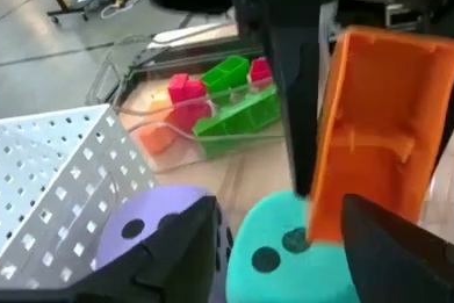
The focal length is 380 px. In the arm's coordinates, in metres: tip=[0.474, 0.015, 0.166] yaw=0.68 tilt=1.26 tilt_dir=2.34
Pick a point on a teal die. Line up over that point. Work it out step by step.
Teal die: at (292, 295)
Going straight down, the gripper lands: below the picture
Offset right in the picture ≈ -0.014 m
Offset up in the picture ≈ 0.027 m
Picture right, in the arm's axes = (cos(yaw), sin(yaw)) = (cos(0.68), sin(0.68)) = (0.778, 0.629)
Picture up, in the arm's axes = (-sin(yaw), cos(yaw)) = (-0.629, 0.778)
Move = offset right * picture right + offset up * picture up = -0.014 * (0.778, 0.629) + 0.027 * (-0.629, 0.778) = (-0.028, 0.012) m
New position = tip + move = (0.474, 0.015) + (-0.028, 0.012) = (0.446, 0.027) m
Distance to move = sqrt((-0.028)^2 + 0.012^2) = 0.030 m
Already lined up (within 0.02 m)? 0.030 >= 0.02, so no
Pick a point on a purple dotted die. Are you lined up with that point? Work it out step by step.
Purple dotted die: at (152, 208)
Going straight down, the gripper lands: below the picture
Offset right in the picture ≈ -0.106 m
Offset up in the picture ≈ 0.105 m
Picture right, in the arm's axes = (cos(yaw), sin(yaw)) = (cos(0.68), sin(0.68)) = (0.778, 0.629)
Picture up, in the arm's axes = (-sin(yaw), cos(yaw)) = (-0.629, 0.778)
Move = offset right * picture right + offset up * picture up = -0.106 * (0.778, 0.629) + 0.105 * (-0.629, 0.778) = (-0.149, 0.015) m
New position = tip + move = (0.474, 0.015) + (-0.149, 0.015) = (0.325, 0.030) m
Distance to move = sqrt((-0.149)^2 + 0.015^2) = 0.150 m
Lined up (within 0.02 m)? 0.150 >= 0.02, so no
